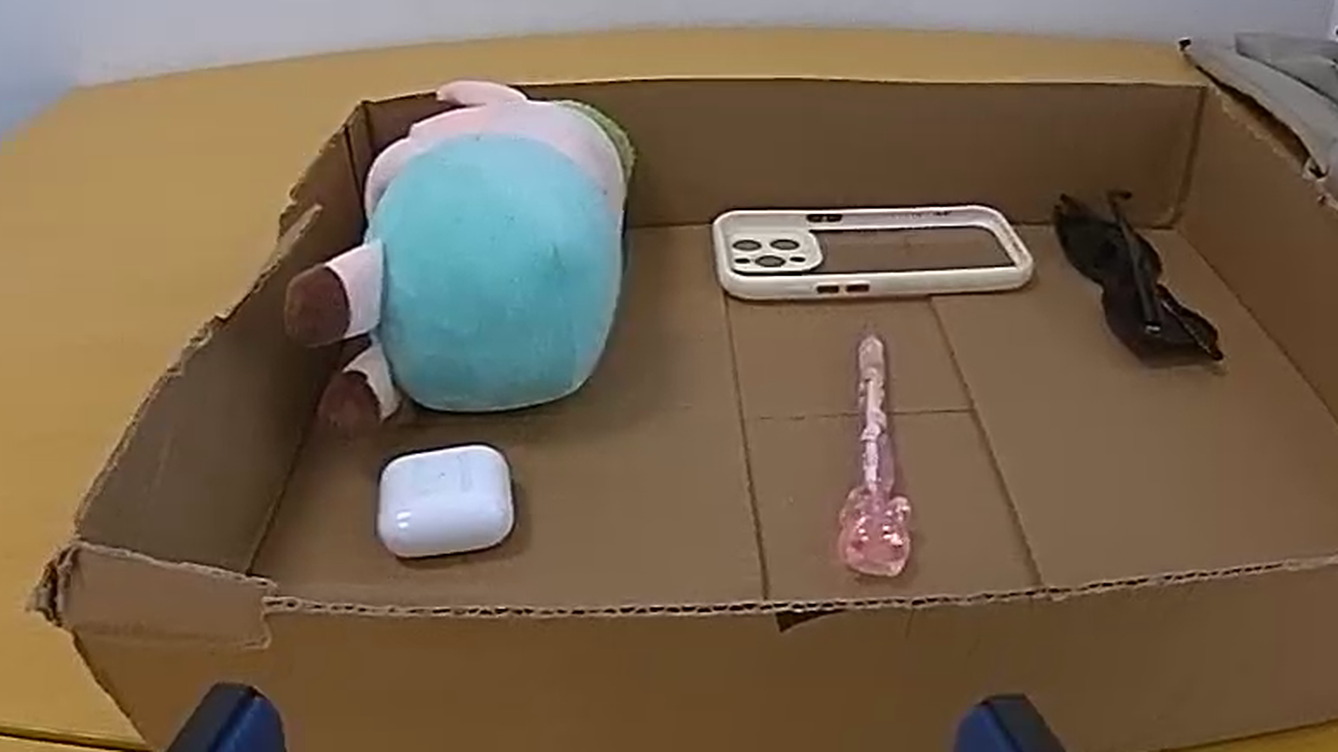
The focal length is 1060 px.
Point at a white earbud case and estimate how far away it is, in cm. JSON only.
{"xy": [440, 504], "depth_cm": 32.5}
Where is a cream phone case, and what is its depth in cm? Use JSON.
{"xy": [869, 250], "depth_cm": 49.1}
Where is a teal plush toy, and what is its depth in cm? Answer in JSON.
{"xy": [497, 288], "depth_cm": 34.4}
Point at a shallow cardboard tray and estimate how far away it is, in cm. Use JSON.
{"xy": [954, 676], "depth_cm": 22.3}
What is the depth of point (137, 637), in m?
0.223
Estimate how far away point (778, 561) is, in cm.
32.8
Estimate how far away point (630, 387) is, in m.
0.410
